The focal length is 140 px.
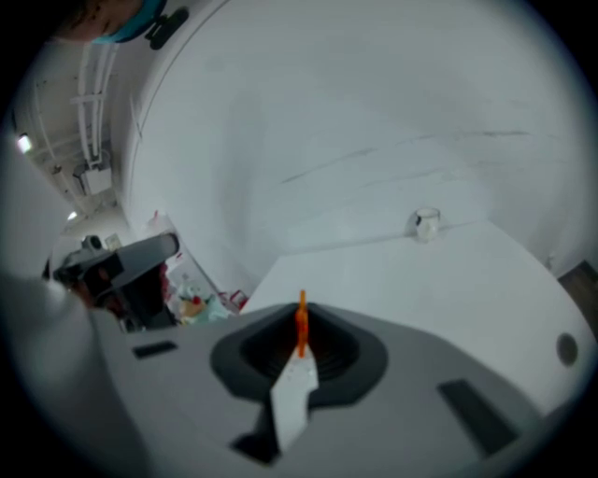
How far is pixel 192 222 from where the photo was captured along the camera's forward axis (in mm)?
838

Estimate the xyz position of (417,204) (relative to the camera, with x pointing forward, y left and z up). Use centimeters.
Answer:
(36.4, -36.3, 9.6)

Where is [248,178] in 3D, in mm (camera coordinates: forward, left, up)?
(533, 219, 232)

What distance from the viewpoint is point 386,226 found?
43.3 cm

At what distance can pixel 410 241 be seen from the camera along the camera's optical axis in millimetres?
385

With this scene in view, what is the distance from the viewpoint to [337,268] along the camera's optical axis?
1.394ft

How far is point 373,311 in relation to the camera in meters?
0.253

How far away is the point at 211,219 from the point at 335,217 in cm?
69.9

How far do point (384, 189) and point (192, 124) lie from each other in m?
0.896

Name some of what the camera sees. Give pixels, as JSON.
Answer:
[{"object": "stick", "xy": [301, 327]}]

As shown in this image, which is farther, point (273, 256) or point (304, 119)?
point (273, 256)

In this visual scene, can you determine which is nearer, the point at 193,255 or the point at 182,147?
the point at 182,147

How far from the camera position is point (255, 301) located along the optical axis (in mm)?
435

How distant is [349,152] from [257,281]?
848 mm

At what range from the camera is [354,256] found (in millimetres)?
442

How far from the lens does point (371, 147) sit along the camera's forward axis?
13.53 inches

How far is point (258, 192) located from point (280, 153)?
0.603 ft

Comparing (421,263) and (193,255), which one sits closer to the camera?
(421,263)
